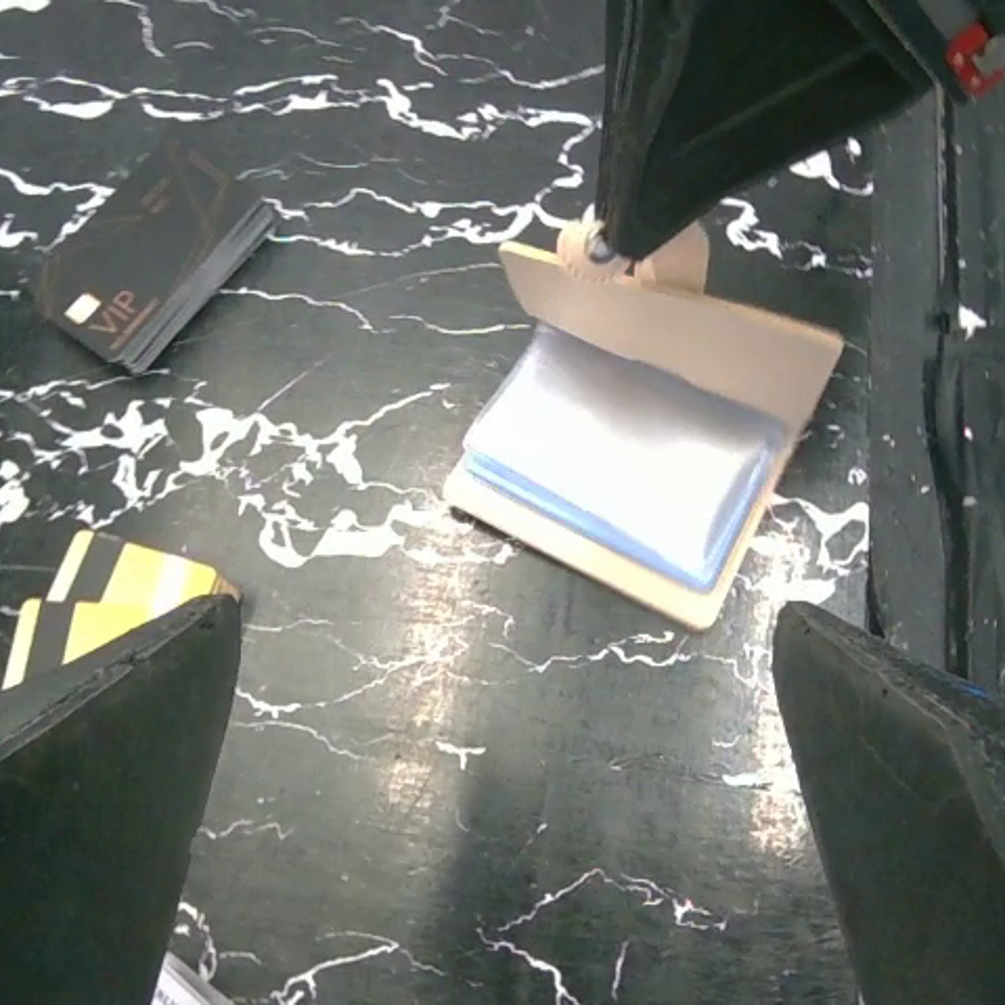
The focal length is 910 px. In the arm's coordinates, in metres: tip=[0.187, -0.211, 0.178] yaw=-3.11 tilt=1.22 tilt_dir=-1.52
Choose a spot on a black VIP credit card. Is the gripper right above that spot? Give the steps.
Black VIP credit card: at (141, 266)
Spot straight below the gripper: (526, 727)
Gap right in the picture ≈ -0.148 m
Gap up in the picture ≈ 0.172 m
Picture right, in the arm's axes = (cos(yaw), sin(yaw)) = (cos(-3.11), sin(-3.11)) = (-1.000, -0.032)
Picture up, in the arm's axes = (-sin(yaw), cos(yaw)) = (0.032, -1.000)
Move = gap right × picture right + gap up × picture up = -0.148 × (-1.000, -0.032) + 0.172 × (0.032, -1.000) = (0.154, -0.167) m
Goal = tip + move = (0.187, -0.211) + (0.154, -0.167) = (0.341, -0.378) m
Distance to move = √(0.154² + (-0.167)²) = 0.227 m
Lined up (within 0.02 m)? 0.227 ≥ 0.02, so no
